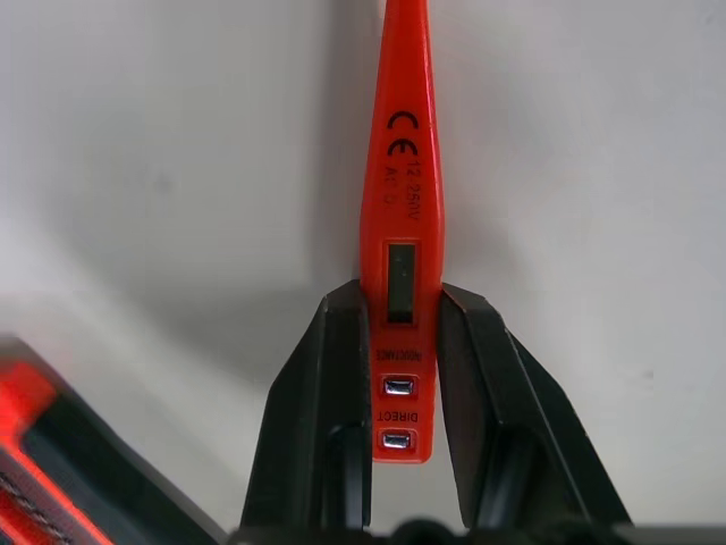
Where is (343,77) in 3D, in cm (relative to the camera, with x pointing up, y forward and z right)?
(3.8, 8.8, -0.3)

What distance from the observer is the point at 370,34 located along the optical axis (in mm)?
85

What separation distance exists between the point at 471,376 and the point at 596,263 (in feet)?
0.155

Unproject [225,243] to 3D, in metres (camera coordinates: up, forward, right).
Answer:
(0.006, 0.099, -0.030)

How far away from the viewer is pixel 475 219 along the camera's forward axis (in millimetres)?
93

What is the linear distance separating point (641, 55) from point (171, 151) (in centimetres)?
9.3

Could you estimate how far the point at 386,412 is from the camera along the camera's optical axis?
0.098 m

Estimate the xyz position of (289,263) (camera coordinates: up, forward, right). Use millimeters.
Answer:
(2, 100, -16)

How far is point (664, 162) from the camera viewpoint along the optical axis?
89 mm

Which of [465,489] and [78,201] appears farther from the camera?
[78,201]

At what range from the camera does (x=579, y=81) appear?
0.273 ft

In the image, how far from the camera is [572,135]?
87 millimetres

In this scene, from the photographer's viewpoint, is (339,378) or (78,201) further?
(78,201)

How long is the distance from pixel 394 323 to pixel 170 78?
0.215ft

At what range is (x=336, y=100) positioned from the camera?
8.9 cm

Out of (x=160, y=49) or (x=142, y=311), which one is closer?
(x=160, y=49)

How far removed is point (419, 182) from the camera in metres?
0.082

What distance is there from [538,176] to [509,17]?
30 millimetres

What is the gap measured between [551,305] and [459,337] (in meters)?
0.034

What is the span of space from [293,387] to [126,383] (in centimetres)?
6.9

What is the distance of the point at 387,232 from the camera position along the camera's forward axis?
3.35 inches
